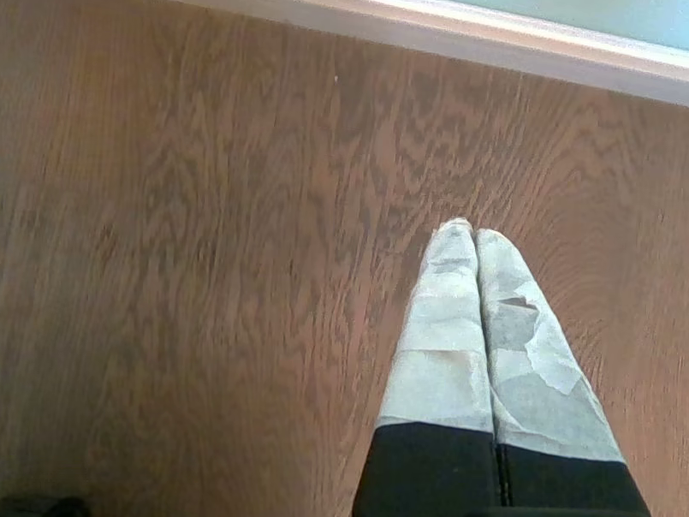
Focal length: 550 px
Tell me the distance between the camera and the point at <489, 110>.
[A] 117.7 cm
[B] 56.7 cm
B
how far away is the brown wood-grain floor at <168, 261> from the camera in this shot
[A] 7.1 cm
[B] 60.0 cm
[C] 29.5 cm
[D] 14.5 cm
B
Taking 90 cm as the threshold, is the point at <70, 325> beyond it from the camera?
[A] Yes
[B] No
B
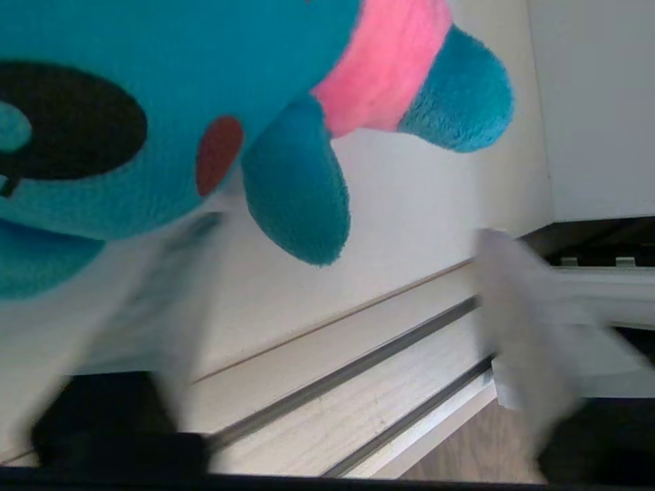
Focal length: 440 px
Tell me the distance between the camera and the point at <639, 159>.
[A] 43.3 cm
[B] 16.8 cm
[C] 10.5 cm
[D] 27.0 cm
D
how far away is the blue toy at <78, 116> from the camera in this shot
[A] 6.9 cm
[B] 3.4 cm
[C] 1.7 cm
A
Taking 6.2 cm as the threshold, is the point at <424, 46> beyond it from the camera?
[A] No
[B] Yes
B
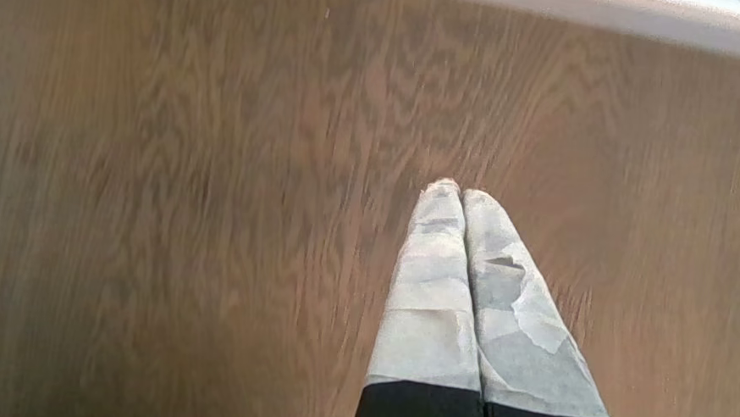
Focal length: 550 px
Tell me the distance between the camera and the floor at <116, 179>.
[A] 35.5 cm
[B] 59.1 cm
B
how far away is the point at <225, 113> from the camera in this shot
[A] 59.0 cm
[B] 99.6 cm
A
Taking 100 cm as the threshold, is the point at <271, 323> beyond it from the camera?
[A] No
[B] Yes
A
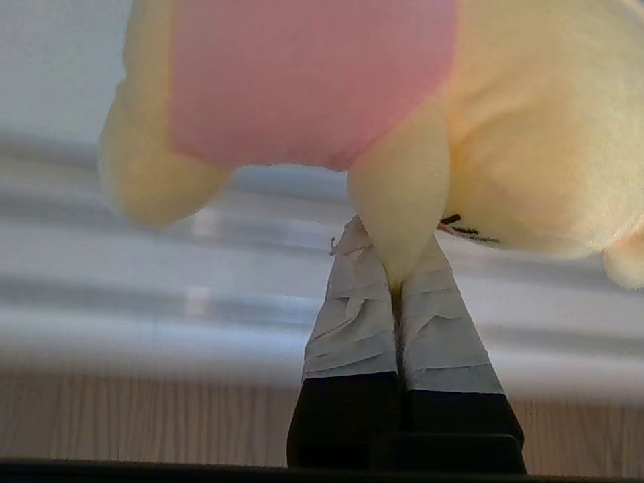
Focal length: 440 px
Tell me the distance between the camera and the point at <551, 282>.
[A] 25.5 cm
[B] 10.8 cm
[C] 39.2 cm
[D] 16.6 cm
A
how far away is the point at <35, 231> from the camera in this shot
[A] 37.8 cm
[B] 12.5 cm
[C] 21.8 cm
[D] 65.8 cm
C
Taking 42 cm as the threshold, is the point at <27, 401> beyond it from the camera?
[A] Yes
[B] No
B
